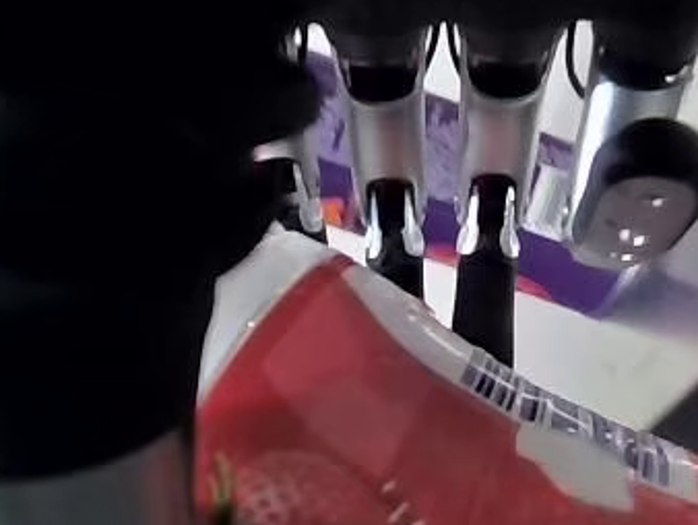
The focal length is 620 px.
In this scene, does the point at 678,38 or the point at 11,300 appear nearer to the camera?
the point at 11,300

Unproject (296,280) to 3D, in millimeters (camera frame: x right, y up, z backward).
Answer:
(-8, -3, -95)

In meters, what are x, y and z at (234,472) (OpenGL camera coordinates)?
(-0.016, -0.029, -0.086)

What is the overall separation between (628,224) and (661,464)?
0.04 m

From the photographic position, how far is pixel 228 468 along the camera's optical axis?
0.283 feet

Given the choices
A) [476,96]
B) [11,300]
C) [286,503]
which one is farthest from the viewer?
[476,96]

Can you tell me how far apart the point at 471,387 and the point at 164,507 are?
0.159ft

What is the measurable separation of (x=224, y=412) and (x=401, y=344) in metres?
0.03

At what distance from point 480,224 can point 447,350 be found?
0.07 m

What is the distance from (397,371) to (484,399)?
0.01 m

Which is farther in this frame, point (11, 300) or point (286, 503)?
point (286, 503)

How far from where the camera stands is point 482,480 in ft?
0.29

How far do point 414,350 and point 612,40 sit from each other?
5.4 centimetres

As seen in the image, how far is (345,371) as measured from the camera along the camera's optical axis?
9.1 centimetres

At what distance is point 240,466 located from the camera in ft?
0.28

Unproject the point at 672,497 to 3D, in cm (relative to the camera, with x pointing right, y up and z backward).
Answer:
(5.1, -3.7, -9.3)

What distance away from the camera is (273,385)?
0.09 meters

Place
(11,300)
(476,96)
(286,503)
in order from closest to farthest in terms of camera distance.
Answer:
(11,300), (286,503), (476,96)

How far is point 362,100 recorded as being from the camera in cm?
14.3

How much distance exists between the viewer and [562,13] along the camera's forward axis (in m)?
0.08

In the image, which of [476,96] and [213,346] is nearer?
[213,346]

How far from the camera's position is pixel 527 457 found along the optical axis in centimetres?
9.2

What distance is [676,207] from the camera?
0.11 metres
